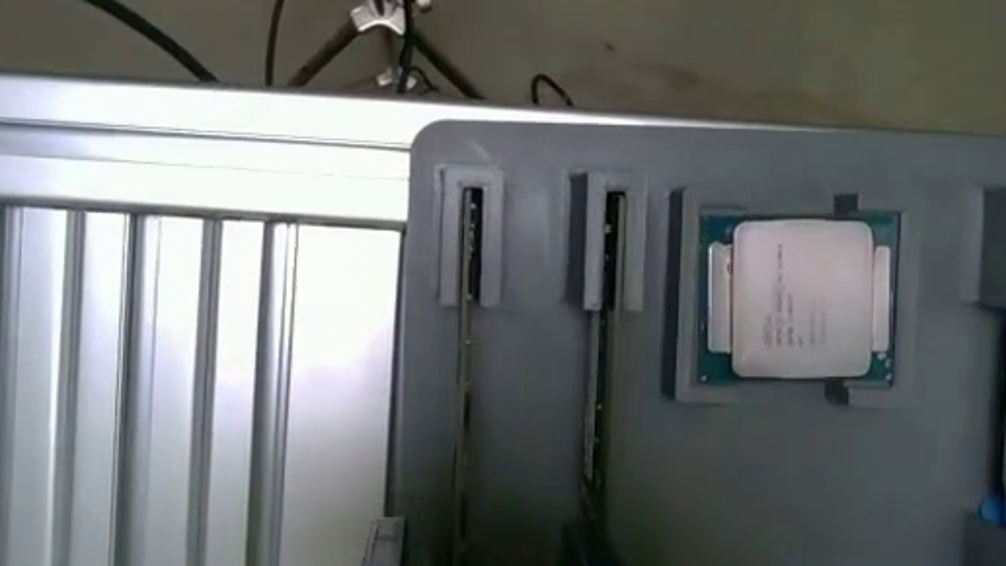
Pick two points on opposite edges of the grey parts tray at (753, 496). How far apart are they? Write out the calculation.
True size ≈ 17.2 cm
Edges: (396, 415), (1001, 415)
Size in the image = 1001 - 396 = 605 px
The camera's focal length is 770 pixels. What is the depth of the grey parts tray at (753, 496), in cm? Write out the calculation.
Depth = focal length × true size / size in the image = 770 × 17.2 / 605 = 21.9 cm
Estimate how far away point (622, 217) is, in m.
0.191
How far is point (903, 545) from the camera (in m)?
0.218
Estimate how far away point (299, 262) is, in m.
0.223
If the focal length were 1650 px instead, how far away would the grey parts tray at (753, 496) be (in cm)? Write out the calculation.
Depth = focal length × true size / size in the image = 1650 × 17.2 / 605 = 46.9 cm
